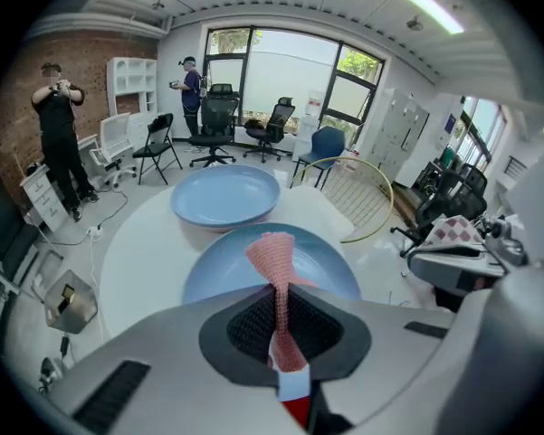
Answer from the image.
Operator: Need to know if point column 253, row 198 is further from the camera than point column 350, row 154. (yes/no)
Robot: no
Operator: Let me check the distance from point column 386, row 252 to point column 176, row 119.
Robot: about 13.8 feet
Operator: Compute the depth of point column 298, row 154 in camera coordinates.
Robot: about 7.4 feet
Operator: Give me the depth of point column 170, row 128.
Robot: about 7.6 feet
Operator: Point column 343, row 200 from point column 350, row 154, distance?
Robot: about 3.7 feet
